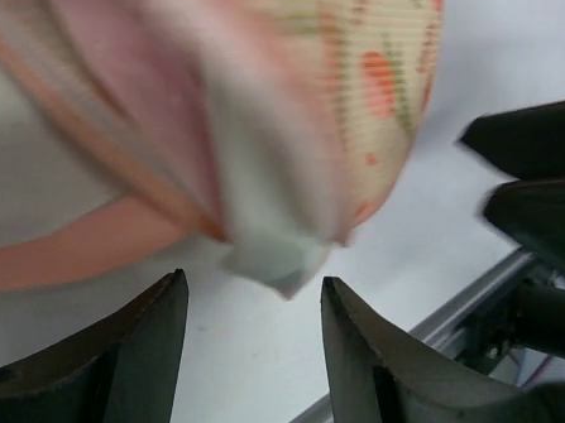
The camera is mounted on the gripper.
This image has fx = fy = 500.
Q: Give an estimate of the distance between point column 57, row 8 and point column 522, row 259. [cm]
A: ~46.1cm
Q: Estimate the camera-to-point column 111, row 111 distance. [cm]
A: ~14.2cm
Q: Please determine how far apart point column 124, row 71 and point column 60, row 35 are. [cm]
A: ~2.0cm
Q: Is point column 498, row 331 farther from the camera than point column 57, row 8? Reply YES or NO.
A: YES
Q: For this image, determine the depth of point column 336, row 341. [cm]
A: ~11.8cm
